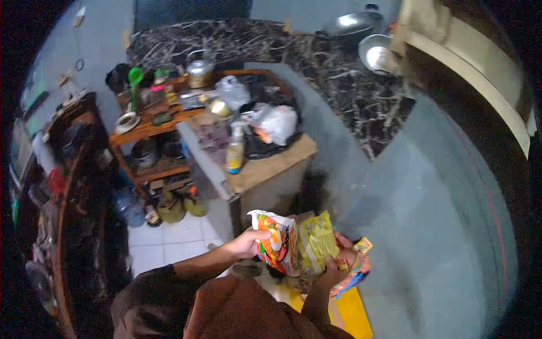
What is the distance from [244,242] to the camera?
324 mm

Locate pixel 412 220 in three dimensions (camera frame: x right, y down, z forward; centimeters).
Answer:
(67.4, 22.3, 63.7)

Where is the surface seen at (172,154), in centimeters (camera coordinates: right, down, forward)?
(-84.6, -16.9, 123.6)

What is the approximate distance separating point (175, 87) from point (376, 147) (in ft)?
4.295

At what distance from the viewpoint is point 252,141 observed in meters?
0.529

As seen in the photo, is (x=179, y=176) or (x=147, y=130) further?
(x=179, y=176)

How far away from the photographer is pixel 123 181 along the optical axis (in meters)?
1.165

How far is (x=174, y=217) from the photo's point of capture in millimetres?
1368

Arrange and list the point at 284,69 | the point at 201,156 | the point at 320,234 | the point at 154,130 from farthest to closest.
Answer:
the point at 284,69 > the point at 154,130 > the point at 201,156 > the point at 320,234

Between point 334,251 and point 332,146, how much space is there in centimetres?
83.3

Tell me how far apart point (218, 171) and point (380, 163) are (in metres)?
0.692

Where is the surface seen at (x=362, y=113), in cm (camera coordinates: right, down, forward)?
(44.2, -31.3, 76.3)

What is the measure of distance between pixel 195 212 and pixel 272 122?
125.2cm

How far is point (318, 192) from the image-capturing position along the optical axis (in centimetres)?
124.9

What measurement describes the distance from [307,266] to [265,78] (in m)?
1.571

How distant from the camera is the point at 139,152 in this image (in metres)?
1.135

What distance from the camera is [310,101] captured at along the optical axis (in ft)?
3.916

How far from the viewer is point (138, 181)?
4.032ft

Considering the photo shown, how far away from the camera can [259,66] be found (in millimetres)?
1442

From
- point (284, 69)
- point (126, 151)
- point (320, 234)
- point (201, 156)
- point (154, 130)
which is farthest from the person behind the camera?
point (284, 69)

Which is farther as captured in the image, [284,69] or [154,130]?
[284,69]

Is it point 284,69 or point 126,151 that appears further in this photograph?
point 284,69

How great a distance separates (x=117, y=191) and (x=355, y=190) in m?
1.974
